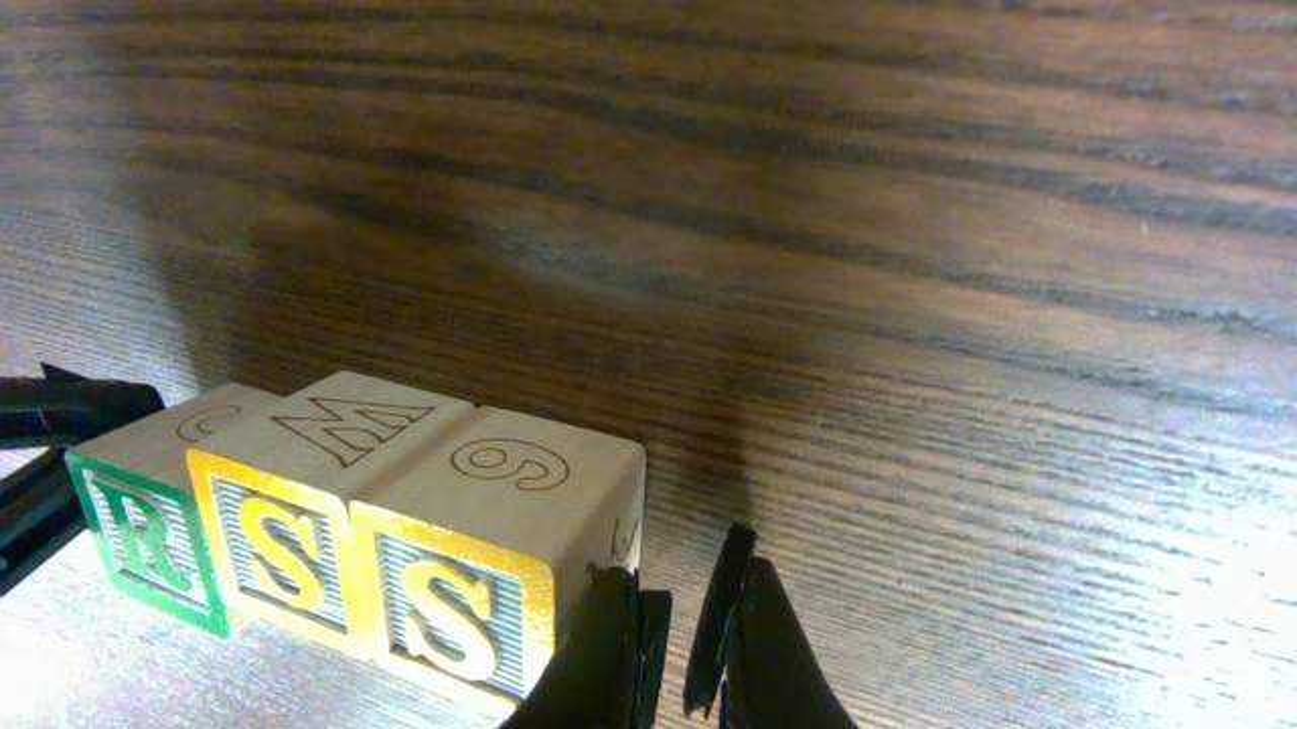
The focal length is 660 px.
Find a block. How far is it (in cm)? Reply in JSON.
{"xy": [280, 468], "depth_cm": 9.0}
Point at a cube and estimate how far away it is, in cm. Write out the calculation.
Position in the image: (511, 513)
Endpoints: (354, 525), (588, 582)
Size in the image = √((588 - 354)² + (582 - 525)²) = 241 px
Physical size ≈ 3.2 cm
Distance from the camera = focal length × physical size / size in the image = 660 × 3.2 / 241 = 8.8 cm
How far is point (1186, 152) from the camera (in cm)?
6.7
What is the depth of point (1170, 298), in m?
0.07
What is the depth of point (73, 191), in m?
0.13
